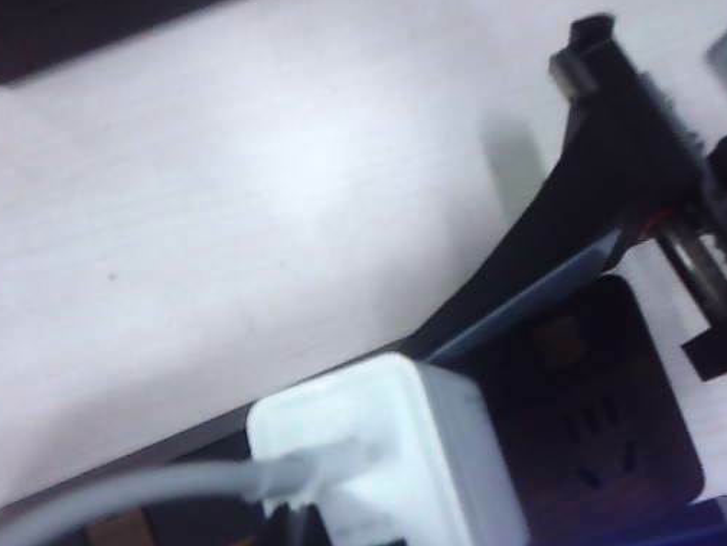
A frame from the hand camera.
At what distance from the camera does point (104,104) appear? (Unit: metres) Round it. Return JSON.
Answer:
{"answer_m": 0.19}
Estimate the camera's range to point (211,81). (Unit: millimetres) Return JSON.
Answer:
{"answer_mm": 199}
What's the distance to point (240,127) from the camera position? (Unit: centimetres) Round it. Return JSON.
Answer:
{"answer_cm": 20}
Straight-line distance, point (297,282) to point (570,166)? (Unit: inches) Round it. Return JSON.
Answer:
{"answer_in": 4}
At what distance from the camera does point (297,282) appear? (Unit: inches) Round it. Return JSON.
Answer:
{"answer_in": 8}
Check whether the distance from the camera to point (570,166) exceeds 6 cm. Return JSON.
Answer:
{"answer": true}
